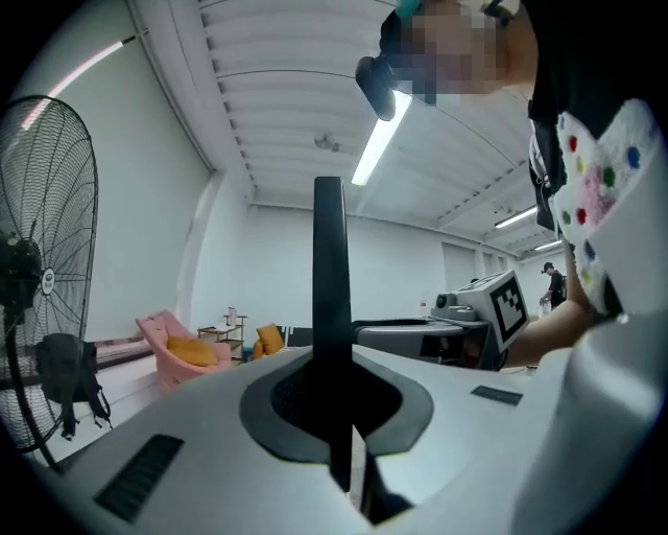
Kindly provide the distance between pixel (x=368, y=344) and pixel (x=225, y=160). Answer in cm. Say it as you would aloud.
two hundred forty centimetres

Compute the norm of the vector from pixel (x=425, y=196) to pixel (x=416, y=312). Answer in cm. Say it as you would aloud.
two hundred eighteen centimetres

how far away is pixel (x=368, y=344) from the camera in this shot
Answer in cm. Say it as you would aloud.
fourteen centimetres

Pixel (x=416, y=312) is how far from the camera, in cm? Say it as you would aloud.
two hundred eighty centimetres

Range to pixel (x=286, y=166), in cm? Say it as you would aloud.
two hundred six centimetres

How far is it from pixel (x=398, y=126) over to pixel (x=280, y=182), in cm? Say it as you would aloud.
one hundred ninety-nine centimetres

